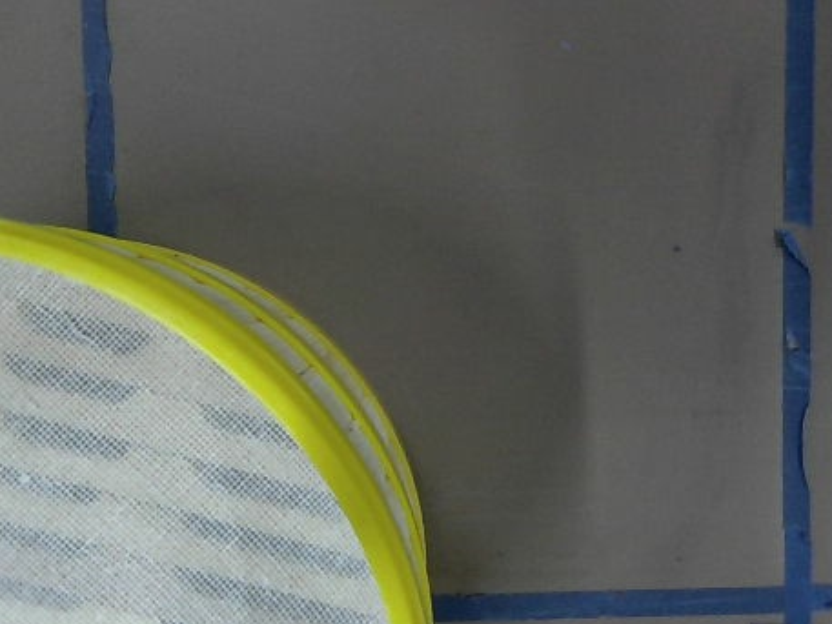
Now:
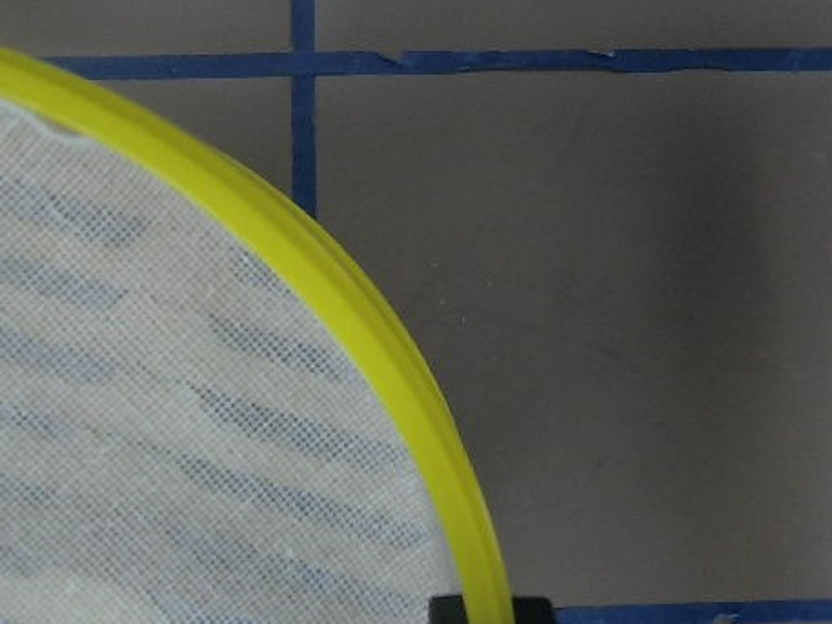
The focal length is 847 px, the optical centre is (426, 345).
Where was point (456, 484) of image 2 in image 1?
moved
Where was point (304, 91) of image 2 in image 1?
out of view
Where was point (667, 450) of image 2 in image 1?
out of view
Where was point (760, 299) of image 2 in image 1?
out of view
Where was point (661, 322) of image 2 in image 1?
out of view
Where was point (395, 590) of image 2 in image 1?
moved
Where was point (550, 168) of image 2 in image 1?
out of view
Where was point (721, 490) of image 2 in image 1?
out of view
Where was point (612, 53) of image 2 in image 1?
out of view
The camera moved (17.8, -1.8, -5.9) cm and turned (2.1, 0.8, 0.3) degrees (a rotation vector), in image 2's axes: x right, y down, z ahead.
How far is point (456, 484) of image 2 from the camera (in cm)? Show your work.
In image 1: it moved, so can't triangulate
Depth by eye ≈ 13.1 cm
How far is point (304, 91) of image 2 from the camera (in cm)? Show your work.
In image 1: out of view, so can't triangulate
Depth by eye ≈ 35.5 cm
